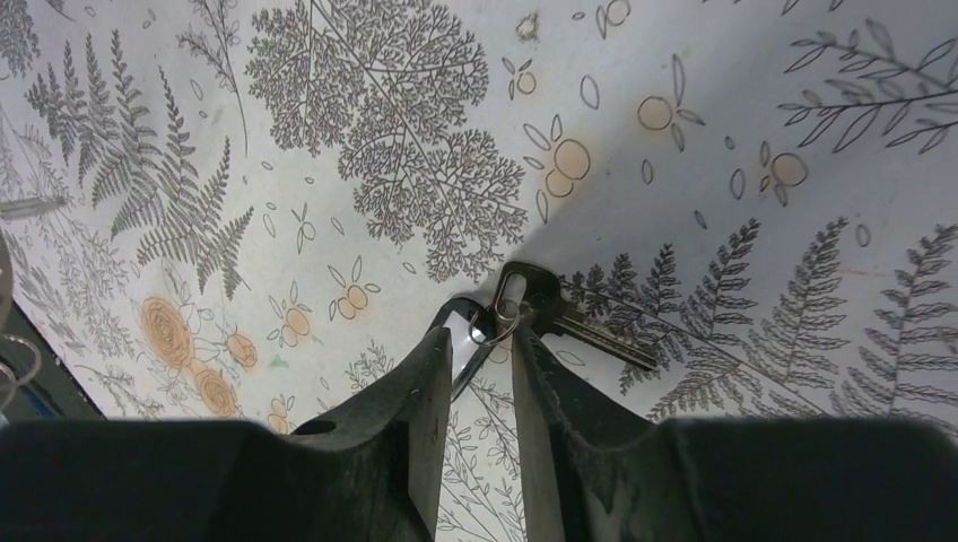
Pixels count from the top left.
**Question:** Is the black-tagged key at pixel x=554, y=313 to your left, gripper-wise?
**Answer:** no

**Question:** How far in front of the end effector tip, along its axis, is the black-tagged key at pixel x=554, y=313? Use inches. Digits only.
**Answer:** 0.2

